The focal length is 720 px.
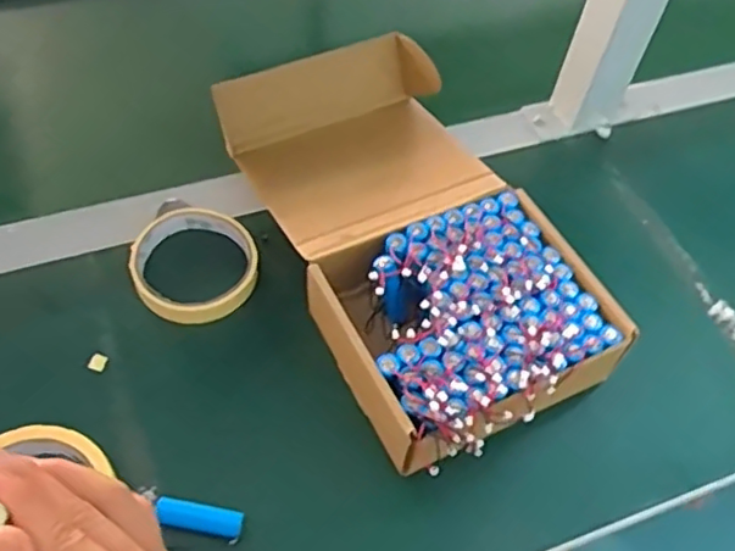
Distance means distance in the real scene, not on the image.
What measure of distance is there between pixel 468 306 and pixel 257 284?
15.5 centimetres

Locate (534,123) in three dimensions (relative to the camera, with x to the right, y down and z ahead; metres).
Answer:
(0.146, -0.133, 0.637)

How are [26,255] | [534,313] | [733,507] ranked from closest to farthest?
[534,313], [26,255], [733,507]

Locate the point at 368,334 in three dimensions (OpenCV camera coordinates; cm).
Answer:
(0.1, 4.1, 49.7)

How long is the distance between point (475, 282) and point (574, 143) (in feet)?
0.77

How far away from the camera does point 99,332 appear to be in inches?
18.81

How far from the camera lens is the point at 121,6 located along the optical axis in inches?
31.42

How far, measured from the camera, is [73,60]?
0.81 meters

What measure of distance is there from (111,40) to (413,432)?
64.2 centimetres

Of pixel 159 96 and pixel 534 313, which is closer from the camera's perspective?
pixel 534 313

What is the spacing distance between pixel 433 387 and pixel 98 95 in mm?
657

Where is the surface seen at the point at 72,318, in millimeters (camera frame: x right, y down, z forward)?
(-198, 29, 480)

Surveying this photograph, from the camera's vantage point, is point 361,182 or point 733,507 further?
point 733,507

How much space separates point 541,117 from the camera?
63.8 cm

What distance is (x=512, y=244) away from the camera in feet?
1.58

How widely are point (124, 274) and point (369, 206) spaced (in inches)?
6.98

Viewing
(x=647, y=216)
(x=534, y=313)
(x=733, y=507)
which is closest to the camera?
(x=534, y=313)

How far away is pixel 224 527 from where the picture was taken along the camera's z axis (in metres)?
0.40

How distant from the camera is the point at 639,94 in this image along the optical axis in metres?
0.66

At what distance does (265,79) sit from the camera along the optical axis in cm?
56.0

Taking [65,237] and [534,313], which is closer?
[534,313]

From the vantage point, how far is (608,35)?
1.824ft

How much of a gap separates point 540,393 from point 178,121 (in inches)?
27.97
